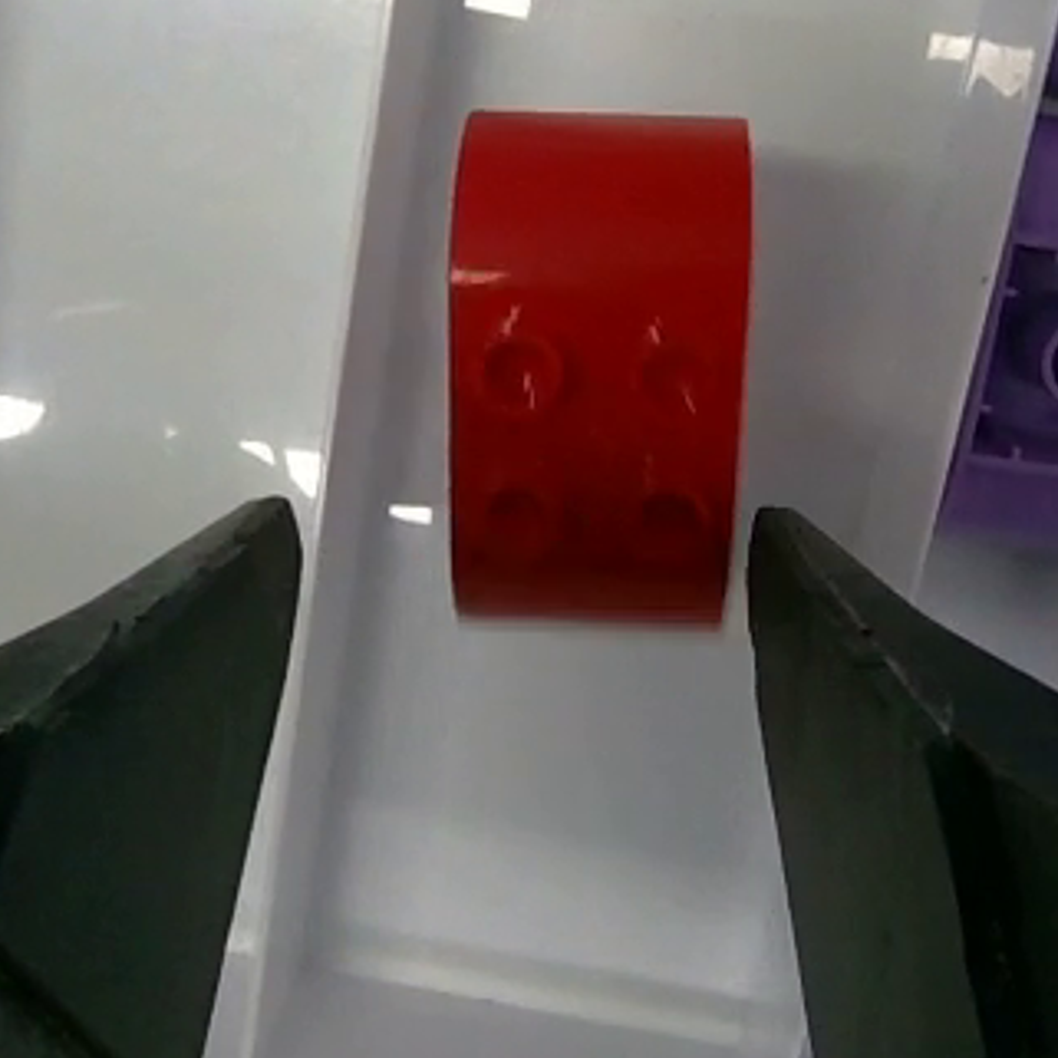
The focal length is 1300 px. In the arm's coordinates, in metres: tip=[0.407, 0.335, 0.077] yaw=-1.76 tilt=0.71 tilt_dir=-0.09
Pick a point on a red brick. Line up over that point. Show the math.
Red brick: pixel (601, 367)
Where the gripper would land: (518, 536)
Gap right in the picture ~ 0.009 m
Gap up in the picture ~ 0.021 m
Picture right, in the arm's axes = (cos(yaw), sin(yaw)) = (cos(-1.76), sin(-1.76)) = (-0.188, -0.982)
Picture up, in the arm's axes = (-sin(yaw), cos(yaw)) = (0.982, -0.188)
Move = gap right * picture right + gap up * picture up = 0.009 * (-0.188, -0.982) + 0.021 * (0.982, -0.188) = (0.019, -0.013) m
Goal = tip + move = (0.407, 0.335) + (0.019, -0.013) = (0.426, 0.322) m
Length of the move = sqrt(0.019**2 + (-0.013)**2) = 0.023 m
Lined up before the move (within 0.02 m)? 0.023 >= 0.02, so no
